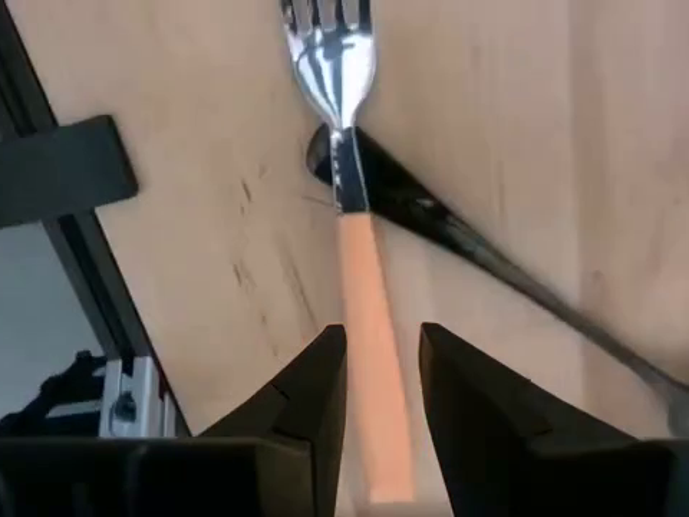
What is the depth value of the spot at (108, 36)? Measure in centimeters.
12.6
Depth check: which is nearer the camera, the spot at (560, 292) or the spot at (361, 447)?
spot at (560, 292)
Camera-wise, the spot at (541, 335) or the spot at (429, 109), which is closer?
spot at (429, 109)
